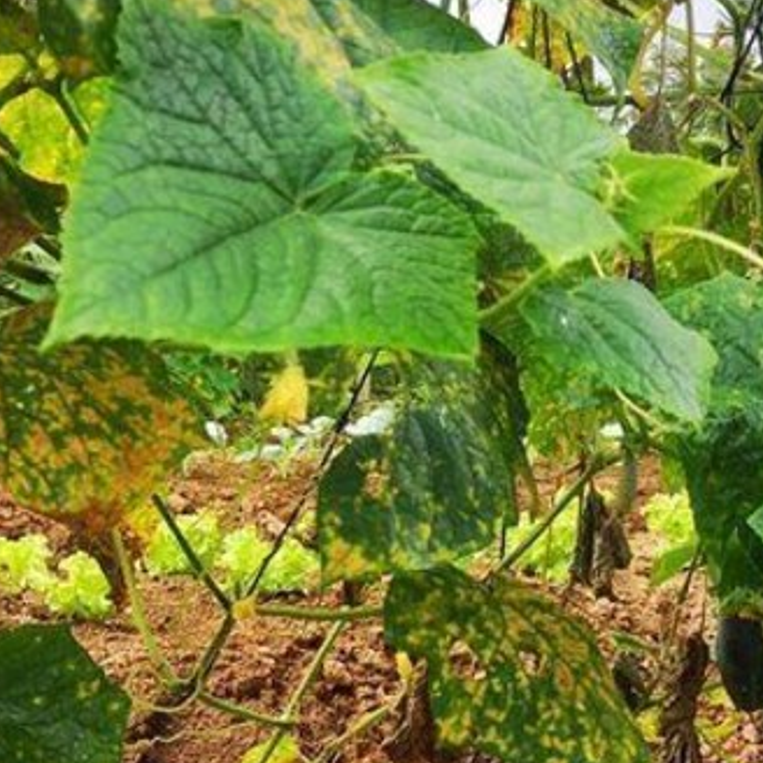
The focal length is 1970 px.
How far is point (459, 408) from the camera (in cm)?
122.1
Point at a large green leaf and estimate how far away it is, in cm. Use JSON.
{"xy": [250, 208], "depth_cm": 78.9}
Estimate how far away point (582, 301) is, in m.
0.993
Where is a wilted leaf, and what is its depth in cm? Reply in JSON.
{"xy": [8, 412], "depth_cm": 108.3}
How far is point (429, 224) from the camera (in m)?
0.806
